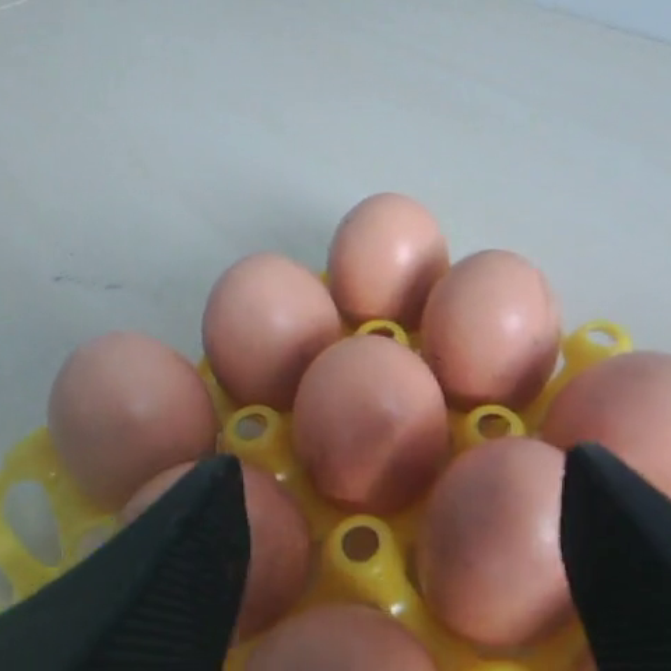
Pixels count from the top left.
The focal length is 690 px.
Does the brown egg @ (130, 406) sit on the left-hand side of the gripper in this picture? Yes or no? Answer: yes
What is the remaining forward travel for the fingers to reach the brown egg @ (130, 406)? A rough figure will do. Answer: I'd say 0.06 m.
